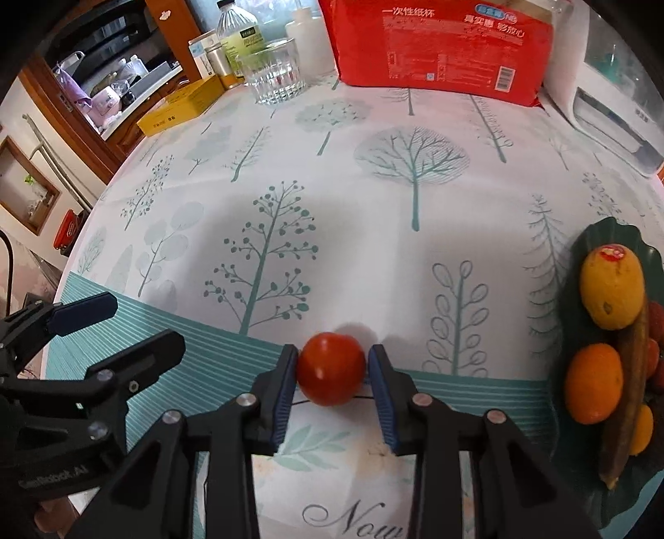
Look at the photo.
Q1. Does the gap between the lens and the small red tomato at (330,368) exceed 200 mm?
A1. Nope.

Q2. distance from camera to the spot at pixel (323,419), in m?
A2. 0.123 m.

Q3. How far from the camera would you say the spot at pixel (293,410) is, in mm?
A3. 128 mm.

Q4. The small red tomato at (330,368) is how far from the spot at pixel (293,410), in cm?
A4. 4.5 cm.

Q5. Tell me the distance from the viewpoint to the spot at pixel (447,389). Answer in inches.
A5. 4.6 in.

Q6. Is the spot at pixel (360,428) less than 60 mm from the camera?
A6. Nope.

